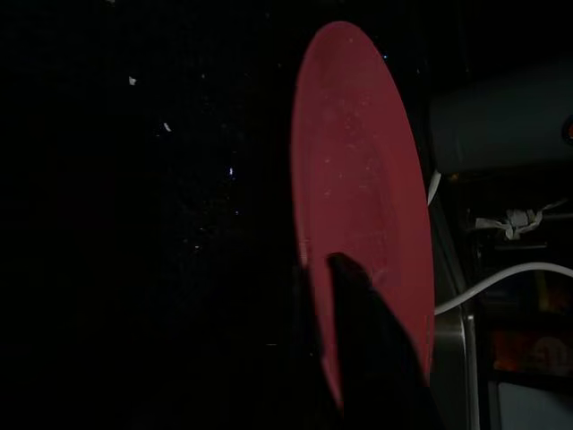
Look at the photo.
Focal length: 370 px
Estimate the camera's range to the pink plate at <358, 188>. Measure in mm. Looking through the camera, the pink plate at <358, 188> is about 214 mm away.
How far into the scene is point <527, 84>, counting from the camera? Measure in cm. Measured from the camera, point <527, 84> is 42.7 cm away.
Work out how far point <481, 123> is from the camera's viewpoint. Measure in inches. The z-distance from the camera to point <481, 123> is 17.6 in.
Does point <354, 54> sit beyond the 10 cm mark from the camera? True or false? true
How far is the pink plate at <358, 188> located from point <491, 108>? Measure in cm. The direct distance between the pink plate at <358, 188> and point <491, 108> works out to 32.3 cm.
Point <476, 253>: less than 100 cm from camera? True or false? true
